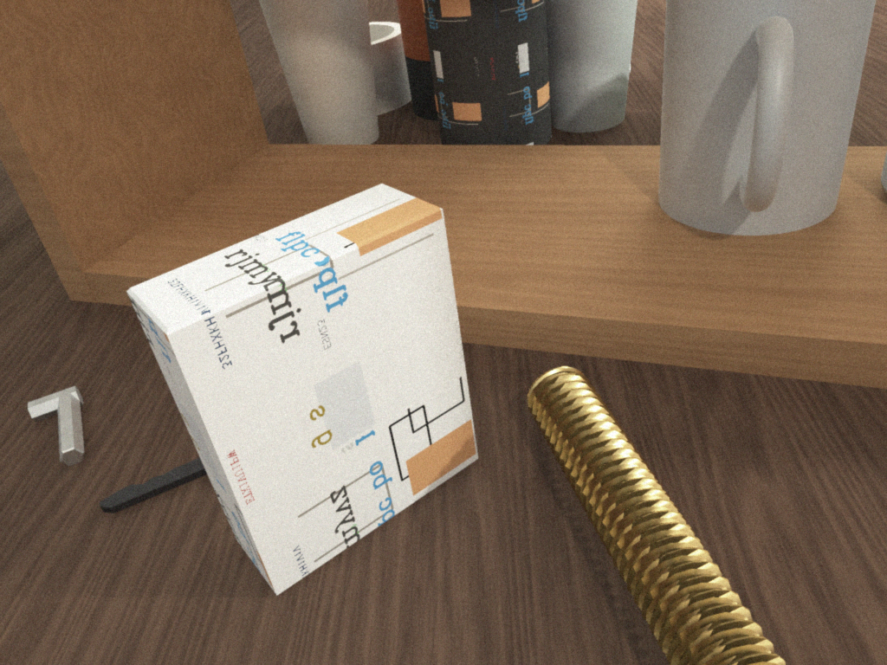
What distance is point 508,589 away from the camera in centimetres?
17.9

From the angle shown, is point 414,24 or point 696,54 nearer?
point 696,54

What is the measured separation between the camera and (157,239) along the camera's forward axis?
34.6cm

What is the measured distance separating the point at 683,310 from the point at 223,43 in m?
0.299

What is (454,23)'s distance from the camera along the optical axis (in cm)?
36.8

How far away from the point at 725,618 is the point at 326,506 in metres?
0.097

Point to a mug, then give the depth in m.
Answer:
(727, 104), 0.252 m

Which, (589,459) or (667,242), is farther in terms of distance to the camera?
(667,242)

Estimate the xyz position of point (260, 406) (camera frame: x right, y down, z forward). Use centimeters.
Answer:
(-4.1, 1.6, 15.9)

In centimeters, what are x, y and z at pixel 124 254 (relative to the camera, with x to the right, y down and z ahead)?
(-15.0, -3.7, 33.7)

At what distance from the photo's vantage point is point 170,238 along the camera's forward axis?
0.345 m

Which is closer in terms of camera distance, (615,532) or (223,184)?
(615,532)

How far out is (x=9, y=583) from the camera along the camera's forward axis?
0.201 m

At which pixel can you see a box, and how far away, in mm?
(318,374), 166 mm

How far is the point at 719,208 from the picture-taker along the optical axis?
0.274 m

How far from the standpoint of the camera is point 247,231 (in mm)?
339

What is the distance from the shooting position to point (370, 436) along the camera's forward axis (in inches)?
7.26

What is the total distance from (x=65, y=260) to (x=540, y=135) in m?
0.254

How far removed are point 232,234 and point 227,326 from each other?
0.205 metres
